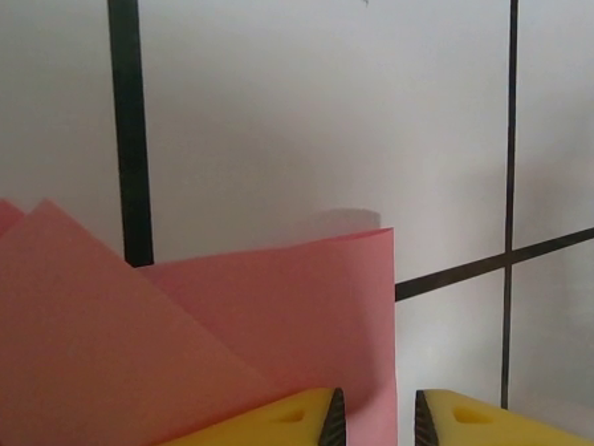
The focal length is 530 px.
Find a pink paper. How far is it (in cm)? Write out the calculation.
Position in the image: (77, 363)
Edges: (1, 239), (156, 441)
Span in pixels = √((156 - 1)² + (441 - 239)²) = 255 px
Physical span ≈ 3.3 cm
Depth = focal length · physical span / span in pixels = 530 · 3.3 / 255 = 6.9 cm
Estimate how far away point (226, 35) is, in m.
0.08
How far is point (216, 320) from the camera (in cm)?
8.1
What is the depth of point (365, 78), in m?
0.10
